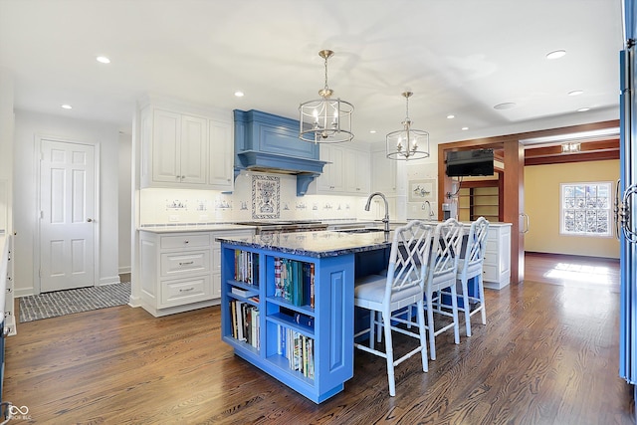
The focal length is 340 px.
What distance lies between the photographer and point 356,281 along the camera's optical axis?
2.38 m

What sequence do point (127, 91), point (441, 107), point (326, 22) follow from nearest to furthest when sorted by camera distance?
point (326, 22), point (127, 91), point (441, 107)

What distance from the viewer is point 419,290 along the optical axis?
229 centimetres

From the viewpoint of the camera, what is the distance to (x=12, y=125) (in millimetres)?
3059

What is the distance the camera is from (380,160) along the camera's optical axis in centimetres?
659

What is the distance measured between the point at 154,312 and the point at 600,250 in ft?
28.8

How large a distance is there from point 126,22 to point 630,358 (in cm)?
376

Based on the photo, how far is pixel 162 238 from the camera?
3.49 m

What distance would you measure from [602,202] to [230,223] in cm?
791

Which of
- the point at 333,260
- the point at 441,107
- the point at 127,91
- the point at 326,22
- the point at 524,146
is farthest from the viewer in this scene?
the point at 524,146

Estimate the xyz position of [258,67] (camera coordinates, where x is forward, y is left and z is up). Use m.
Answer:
(3.09, 0.54, 1.31)

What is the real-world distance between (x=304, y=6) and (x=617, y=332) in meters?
3.72

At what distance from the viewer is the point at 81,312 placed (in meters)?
3.64

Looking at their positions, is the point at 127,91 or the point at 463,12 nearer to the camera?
the point at 463,12

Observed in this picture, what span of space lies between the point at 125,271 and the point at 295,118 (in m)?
3.81

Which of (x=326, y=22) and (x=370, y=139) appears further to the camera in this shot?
(x=370, y=139)

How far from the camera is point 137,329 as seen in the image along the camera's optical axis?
3.12m

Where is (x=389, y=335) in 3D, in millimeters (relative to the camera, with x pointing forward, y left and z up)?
(2025, -421, -731)

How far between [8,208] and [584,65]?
5.31 meters

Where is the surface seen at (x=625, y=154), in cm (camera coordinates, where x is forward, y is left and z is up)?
(192, -172, 32)

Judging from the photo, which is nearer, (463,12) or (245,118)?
(463,12)

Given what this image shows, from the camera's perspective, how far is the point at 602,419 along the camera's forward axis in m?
1.79

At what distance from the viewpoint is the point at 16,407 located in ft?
6.11
